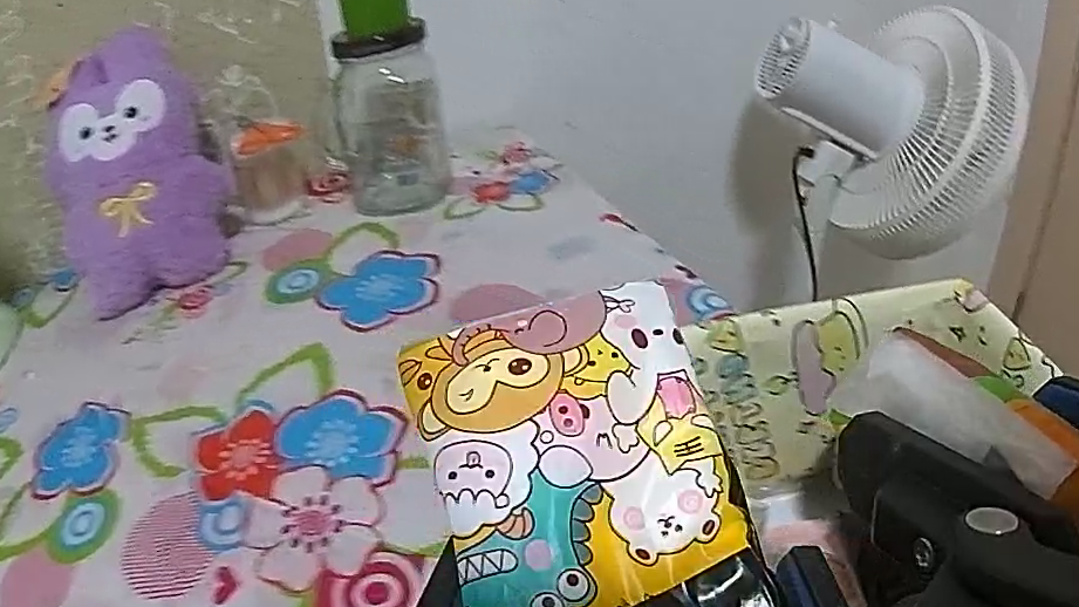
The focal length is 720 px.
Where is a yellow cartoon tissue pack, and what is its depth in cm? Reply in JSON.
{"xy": [617, 590], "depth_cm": 10.0}
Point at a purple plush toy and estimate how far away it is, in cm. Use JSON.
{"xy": [136, 188], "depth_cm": 41.1}
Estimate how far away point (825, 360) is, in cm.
23.9
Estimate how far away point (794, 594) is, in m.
0.101
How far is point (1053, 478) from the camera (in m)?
0.088
